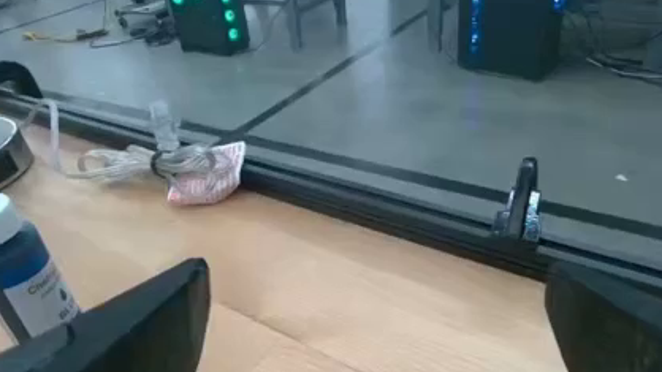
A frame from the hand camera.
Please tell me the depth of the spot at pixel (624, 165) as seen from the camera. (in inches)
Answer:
The depth is 71.9 inches.
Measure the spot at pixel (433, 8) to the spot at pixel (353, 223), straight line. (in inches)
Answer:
It comes to 119.1 inches.
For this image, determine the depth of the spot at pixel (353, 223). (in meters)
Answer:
0.345 meters, roughly.
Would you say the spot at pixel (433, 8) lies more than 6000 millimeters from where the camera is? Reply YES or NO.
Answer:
NO
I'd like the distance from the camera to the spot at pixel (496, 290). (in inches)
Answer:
Around 11.0 inches.
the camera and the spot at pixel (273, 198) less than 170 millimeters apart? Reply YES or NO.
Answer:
NO
